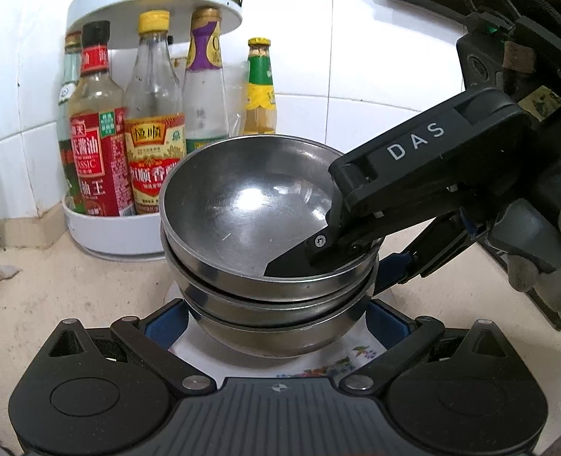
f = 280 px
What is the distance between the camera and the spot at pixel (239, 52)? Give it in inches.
17.6 in.
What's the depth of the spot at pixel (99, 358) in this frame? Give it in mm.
59 mm.
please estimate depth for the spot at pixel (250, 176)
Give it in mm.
172 mm.
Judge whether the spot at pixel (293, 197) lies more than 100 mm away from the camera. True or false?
True.
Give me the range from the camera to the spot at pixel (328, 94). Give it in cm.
49.7 cm.
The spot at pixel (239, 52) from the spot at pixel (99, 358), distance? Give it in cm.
53.8 cm.
